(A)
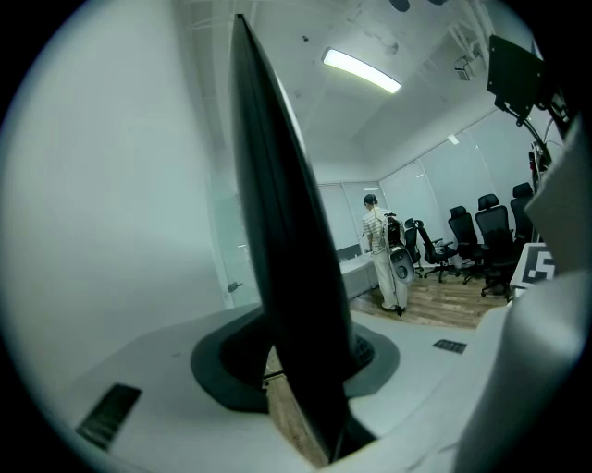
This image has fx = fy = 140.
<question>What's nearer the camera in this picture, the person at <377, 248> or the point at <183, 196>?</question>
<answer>point at <183, 196></answer>
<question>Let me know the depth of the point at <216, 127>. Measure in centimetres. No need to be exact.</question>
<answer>171</answer>
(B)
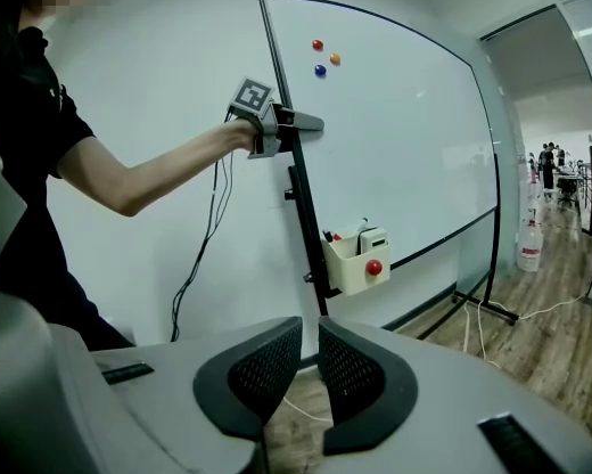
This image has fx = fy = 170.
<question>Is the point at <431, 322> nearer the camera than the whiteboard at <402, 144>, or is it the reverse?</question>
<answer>whiteboard at <402, 144></answer>
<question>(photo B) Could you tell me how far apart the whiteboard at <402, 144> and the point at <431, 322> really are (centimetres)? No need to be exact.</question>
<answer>132</answer>
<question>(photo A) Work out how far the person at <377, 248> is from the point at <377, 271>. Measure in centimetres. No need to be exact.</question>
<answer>34</answer>
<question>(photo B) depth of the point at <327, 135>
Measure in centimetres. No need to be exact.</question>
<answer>40</answer>
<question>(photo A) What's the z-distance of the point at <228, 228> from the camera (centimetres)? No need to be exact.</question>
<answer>163</answer>
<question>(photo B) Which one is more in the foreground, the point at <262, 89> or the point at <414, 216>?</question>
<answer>point at <262, 89></answer>
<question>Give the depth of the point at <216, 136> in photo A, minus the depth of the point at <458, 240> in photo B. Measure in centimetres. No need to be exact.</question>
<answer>83</answer>
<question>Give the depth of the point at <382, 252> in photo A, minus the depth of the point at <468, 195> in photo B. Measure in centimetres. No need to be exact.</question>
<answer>114</answer>
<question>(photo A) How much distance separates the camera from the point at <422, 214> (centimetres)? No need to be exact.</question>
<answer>224</answer>
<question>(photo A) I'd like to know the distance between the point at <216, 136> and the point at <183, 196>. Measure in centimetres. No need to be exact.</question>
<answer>185</answer>
